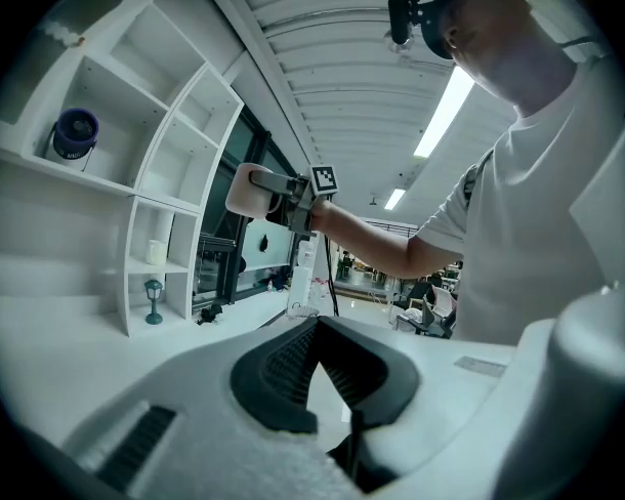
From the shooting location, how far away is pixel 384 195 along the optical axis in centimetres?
357.2

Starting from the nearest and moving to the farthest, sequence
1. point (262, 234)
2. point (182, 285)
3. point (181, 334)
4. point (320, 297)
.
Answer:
point (181, 334) < point (182, 285) < point (262, 234) < point (320, 297)

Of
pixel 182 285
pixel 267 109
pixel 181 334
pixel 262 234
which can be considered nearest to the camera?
pixel 181 334

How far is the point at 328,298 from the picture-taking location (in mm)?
3661

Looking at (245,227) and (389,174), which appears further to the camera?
(389,174)

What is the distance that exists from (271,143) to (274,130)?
0.798 ft

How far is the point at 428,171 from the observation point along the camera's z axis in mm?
2006

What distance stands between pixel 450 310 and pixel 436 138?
118.86 inches

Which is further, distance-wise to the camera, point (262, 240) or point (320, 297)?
point (320, 297)

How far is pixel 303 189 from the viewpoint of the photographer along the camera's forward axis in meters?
0.30

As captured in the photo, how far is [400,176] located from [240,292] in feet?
11.23

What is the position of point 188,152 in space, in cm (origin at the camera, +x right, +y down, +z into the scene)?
(-66.2, -51.5, 60.0)

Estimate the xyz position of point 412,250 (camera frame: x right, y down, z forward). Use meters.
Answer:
(0.252, 0.003, 0.352)

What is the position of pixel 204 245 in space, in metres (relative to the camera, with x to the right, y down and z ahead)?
(-1.005, -0.036, 1.268)

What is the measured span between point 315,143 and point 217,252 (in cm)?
222.3

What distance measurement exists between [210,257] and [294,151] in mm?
1959

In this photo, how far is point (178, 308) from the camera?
1.926ft

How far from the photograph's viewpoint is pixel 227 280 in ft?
5.51

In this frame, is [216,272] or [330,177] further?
[216,272]

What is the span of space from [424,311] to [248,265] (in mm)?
2380

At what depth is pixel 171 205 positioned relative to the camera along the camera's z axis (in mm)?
453

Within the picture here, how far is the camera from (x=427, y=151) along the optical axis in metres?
1.35

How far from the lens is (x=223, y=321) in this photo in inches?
50.93
